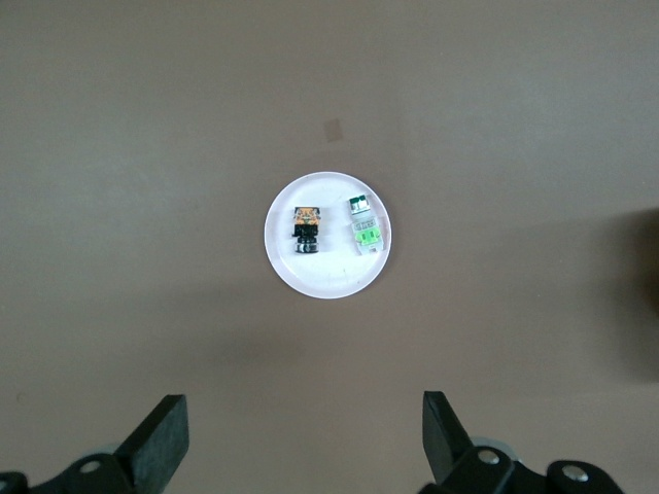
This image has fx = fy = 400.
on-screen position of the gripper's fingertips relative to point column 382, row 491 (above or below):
Above.
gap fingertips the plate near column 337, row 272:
0.44 metres.
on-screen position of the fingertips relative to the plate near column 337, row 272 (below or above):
Below.
